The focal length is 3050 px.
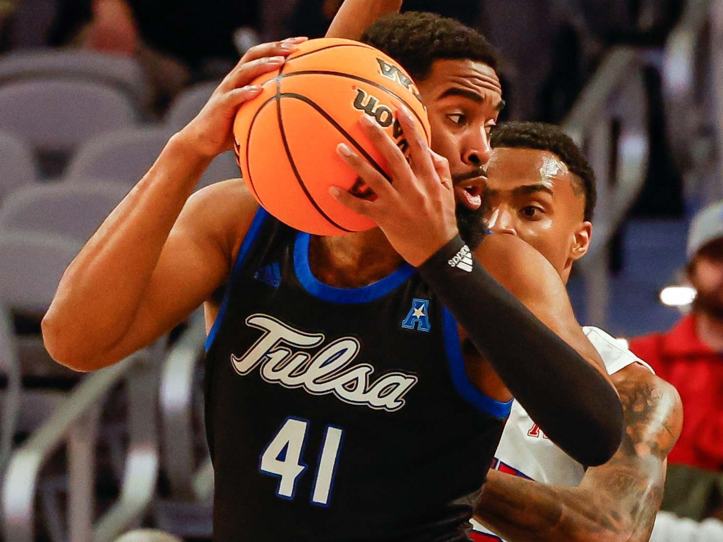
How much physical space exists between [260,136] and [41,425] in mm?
7613

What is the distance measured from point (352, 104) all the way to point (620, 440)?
620 mm

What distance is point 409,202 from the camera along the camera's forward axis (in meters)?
4.11

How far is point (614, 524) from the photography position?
555cm

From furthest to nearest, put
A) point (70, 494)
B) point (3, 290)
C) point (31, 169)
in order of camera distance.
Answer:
point (31, 169)
point (3, 290)
point (70, 494)

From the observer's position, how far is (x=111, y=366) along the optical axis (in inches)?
400

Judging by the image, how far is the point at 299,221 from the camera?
4408 millimetres

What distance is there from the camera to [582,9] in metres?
15.7

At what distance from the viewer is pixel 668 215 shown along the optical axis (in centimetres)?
1559

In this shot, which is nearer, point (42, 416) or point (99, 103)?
point (42, 416)

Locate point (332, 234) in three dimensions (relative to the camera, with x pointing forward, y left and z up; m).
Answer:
(4.52, 0.04, 0.05)

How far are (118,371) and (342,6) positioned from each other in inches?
195

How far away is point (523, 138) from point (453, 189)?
1.76 meters

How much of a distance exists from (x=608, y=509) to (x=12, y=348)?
6.17 m

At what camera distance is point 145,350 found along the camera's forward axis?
36.4 ft

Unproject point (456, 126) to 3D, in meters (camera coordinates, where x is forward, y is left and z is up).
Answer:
(4.69, -0.15, 0.22)

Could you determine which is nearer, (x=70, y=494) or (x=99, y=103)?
(x=70, y=494)

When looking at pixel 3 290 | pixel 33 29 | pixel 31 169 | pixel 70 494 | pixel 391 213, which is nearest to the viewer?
pixel 391 213

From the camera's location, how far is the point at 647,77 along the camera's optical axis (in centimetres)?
1564

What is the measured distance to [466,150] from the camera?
15.3ft

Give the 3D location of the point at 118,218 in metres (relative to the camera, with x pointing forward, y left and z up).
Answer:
(4.62, 0.37, 0.08)

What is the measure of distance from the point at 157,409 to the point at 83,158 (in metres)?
1.88
